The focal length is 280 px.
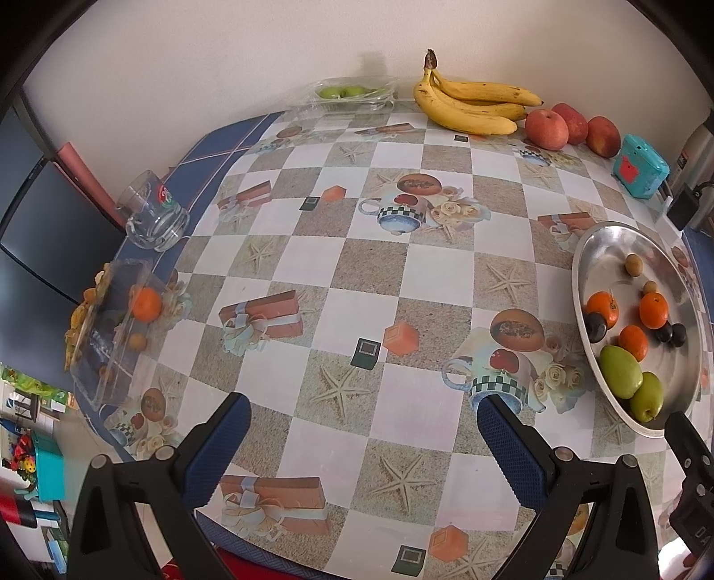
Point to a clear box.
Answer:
(110, 329)

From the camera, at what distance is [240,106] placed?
1.556ft

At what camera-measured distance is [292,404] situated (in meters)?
0.22

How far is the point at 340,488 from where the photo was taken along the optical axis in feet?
0.60

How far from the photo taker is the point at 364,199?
0.30m

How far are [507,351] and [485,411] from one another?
0.13m

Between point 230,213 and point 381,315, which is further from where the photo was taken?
point 230,213

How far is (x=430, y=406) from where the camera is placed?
20.0 centimetres

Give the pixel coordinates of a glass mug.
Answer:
(153,214)

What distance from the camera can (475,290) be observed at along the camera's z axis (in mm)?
234

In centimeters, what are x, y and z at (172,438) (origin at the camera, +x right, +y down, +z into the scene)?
(-20.2, 13.3, 21.9)

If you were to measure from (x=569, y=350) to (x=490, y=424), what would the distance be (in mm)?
168

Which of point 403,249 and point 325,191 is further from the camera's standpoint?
point 325,191

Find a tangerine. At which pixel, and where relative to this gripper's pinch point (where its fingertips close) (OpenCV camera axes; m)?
(145,304), offset (-0.271, -0.048, 0.136)

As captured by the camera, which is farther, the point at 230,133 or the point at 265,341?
the point at 230,133

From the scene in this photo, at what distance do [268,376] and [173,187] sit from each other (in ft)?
1.63

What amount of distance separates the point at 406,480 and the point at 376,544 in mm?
62

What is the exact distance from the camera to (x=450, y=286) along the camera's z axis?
239 mm

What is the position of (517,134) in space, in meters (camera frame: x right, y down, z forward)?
(0.255, -0.293, 0.323)

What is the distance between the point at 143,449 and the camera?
8.45 inches
